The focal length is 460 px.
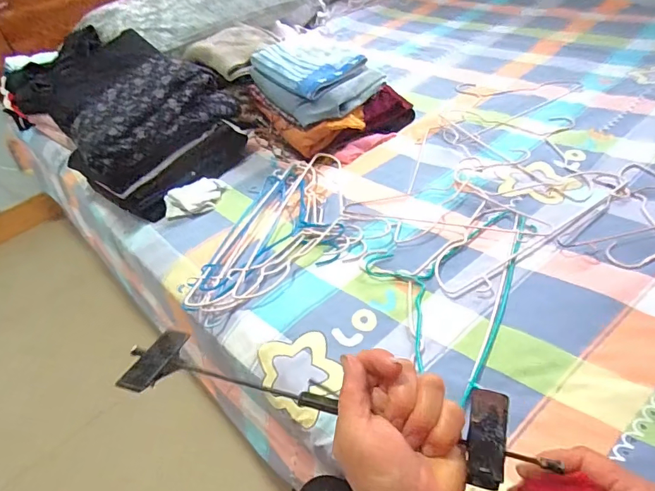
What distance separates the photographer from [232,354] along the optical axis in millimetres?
753

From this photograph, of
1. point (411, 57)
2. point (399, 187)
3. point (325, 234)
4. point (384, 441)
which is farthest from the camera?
point (411, 57)

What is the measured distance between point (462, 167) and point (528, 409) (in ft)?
1.80

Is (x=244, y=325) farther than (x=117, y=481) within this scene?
No

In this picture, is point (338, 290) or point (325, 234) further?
point (325, 234)

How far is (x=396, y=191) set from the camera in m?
0.97

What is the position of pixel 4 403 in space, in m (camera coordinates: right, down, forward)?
(-1.038, 0.508, 1.472)

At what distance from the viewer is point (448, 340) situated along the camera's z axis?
2.220 feet

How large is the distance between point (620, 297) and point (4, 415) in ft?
5.61

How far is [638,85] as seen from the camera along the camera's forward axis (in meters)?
1.22

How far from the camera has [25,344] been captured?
1628mm

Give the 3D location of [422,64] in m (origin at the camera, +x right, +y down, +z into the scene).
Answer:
(0.308, -0.589, 1.495)

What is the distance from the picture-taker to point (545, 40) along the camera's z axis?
155.5 cm

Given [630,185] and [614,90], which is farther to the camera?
[614,90]

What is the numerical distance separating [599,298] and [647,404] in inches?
7.13

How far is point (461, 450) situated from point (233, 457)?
0.89 m

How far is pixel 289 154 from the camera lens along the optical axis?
3.947ft

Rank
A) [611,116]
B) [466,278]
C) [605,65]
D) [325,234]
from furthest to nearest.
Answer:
[605,65], [611,116], [325,234], [466,278]

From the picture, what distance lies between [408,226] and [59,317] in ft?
4.77

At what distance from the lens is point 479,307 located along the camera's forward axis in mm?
714

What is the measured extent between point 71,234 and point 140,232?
110.2cm

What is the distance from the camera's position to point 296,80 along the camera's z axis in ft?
3.60

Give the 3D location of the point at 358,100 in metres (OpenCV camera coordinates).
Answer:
(0.075, -0.349, 1.101)
